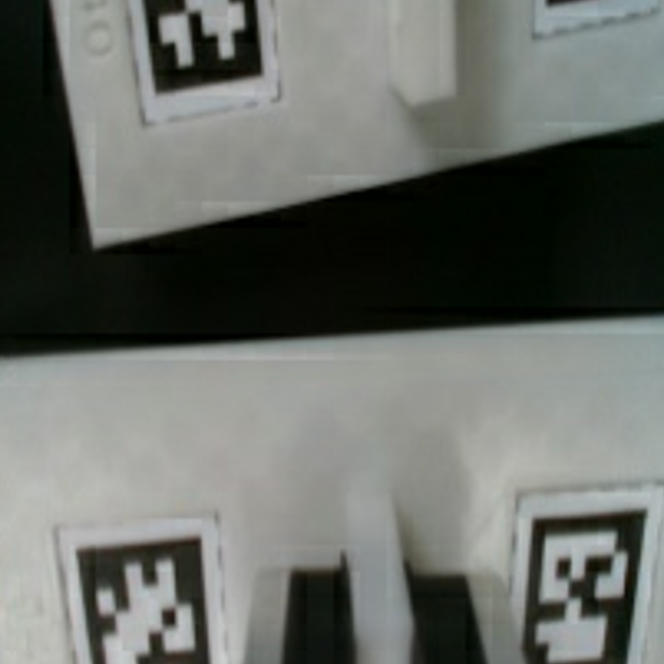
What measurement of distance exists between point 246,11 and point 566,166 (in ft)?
0.243

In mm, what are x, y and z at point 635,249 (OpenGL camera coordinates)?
(73, 11, -124)

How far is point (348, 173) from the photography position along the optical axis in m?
0.103

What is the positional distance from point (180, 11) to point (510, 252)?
0.255 ft

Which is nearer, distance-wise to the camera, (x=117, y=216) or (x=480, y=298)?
(x=117, y=216)

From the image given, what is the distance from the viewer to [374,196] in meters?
0.116

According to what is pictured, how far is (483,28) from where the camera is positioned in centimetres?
9.9

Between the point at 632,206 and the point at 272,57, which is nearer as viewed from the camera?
the point at 272,57

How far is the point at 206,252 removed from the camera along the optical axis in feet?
0.382

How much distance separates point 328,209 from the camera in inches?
4.59

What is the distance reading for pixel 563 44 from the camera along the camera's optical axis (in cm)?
10.1

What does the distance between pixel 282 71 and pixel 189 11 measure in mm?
17

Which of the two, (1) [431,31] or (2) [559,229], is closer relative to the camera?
(1) [431,31]

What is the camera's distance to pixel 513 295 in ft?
0.407

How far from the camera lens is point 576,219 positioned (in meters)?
0.122

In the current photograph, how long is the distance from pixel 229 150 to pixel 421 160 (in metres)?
0.038

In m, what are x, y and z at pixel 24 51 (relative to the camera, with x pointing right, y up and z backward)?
(-0.061, 0.031, -0.105)

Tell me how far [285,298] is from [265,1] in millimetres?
39

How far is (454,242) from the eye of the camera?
0.121 metres

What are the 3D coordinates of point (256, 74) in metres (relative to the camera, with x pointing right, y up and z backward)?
(-0.014, 0.027, -0.098)
